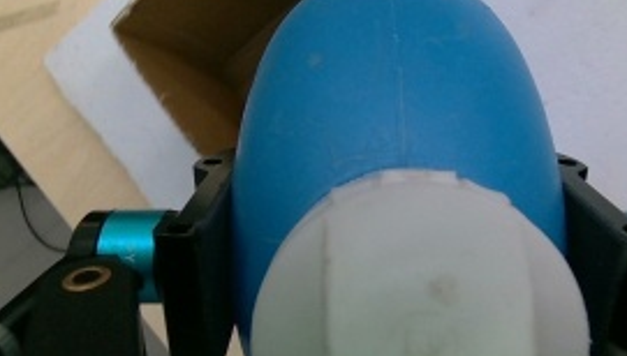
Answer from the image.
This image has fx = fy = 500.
Query: Tell me how far into the scene the blue bottle near (394, 114) sits, measured from the camera. Tell me briefly.
Result: 3.1 inches, roughly.
Query: What is the distance between the camera and the box near (197, 40)? Tell me briefly.
Result: 13.2 inches or so.
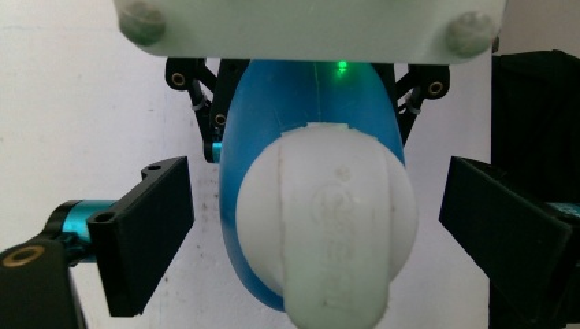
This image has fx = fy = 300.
Query: Tell me how far into the scene the point at (543, 262) sits, measured from the camera. Tell me briefly.
Result: 2.6 inches, roughly.
Query: What is the distance between the camera and the point at (162, 209)? Tell me briefly.
Result: 3.3 inches or so.
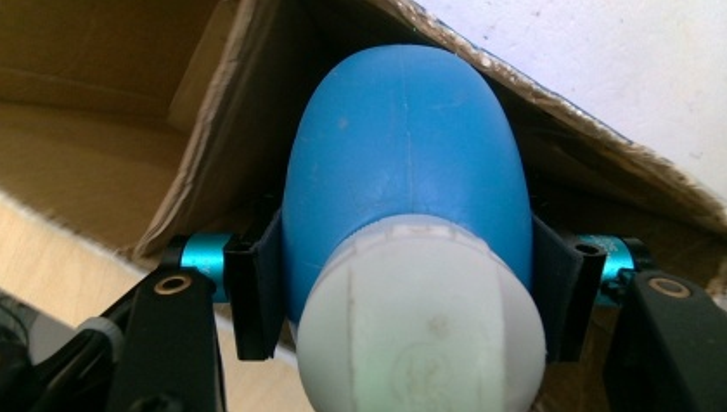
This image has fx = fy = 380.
Query: Tell me how far into the scene the white cap near (421, 331) sits, measured from the camera. Tell me briefly.
Result: 2.1 inches, roughly.
Query: What is the distance between the camera and the bottle near (409, 161)? Tell me briefly.
Result: 3.1 inches or so.
